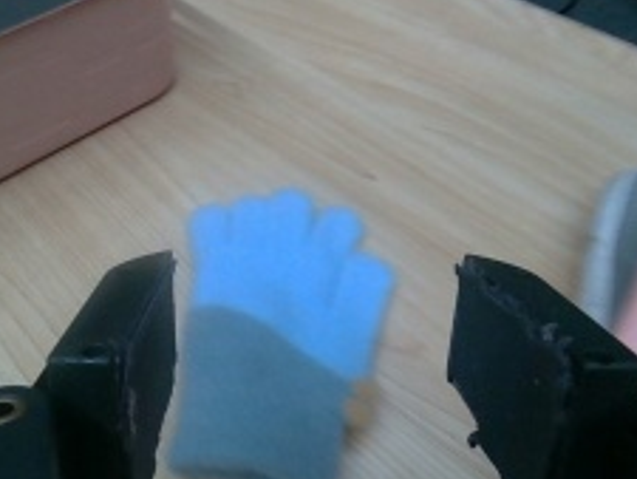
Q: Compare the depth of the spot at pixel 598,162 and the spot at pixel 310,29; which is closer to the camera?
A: the spot at pixel 598,162
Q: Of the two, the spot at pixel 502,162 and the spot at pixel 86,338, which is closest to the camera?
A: the spot at pixel 86,338
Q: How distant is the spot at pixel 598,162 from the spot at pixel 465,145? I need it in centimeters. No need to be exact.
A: 6 cm
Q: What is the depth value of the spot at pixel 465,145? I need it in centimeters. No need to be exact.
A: 32 cm
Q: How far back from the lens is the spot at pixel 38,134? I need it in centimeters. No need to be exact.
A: 28 cm
